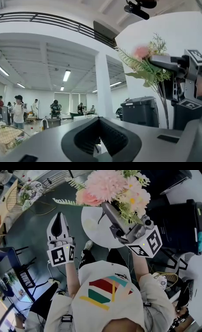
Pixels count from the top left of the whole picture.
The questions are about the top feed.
Of the spot at pixel (59,86) and the bouquet at (146,59), nearest the camera position is the bouquet at (146,59).
The spot at pixel (102,146) sits 1.07 m from the camera.
The spot at pixel (57,71) sits 2.79 m from the camera.
Measured from the camera, the spot at pixel (117,33) sits behind the spot at pixel (144,41) by 1.93 m.
